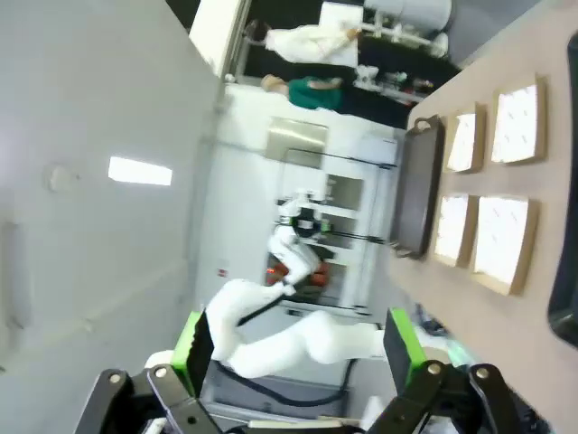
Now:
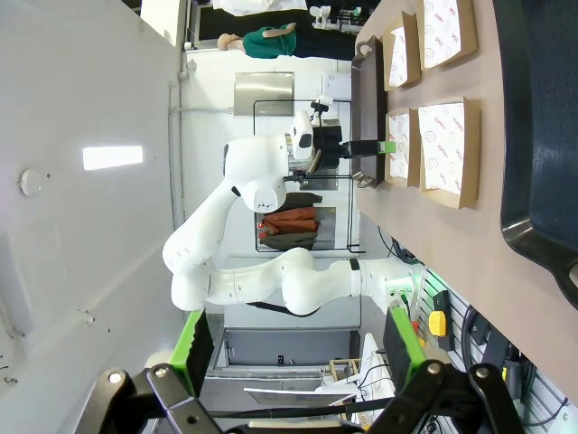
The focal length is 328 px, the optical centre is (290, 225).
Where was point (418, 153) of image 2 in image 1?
[472, 238]
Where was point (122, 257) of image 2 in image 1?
[130, 274]
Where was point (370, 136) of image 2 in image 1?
[416, 210]
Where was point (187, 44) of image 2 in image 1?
[227, 76]
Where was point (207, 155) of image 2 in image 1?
[230, 192]
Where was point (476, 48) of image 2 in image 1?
[544, 154]
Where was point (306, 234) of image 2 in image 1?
[314, 287]
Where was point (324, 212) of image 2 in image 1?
[335, 269]
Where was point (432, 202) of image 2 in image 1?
[479, 285]
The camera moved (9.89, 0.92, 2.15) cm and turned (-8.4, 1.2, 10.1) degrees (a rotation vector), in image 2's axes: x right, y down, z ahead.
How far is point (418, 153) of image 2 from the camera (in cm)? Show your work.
In image 1: (472, 238)
Lens distortion: too large to triangulate
Depth ≈ 56.0 cm
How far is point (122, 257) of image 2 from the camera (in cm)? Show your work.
In image 1: (130, 274)
Lens distortion: too large to triangulate
Depth ≈ 287.0 cm
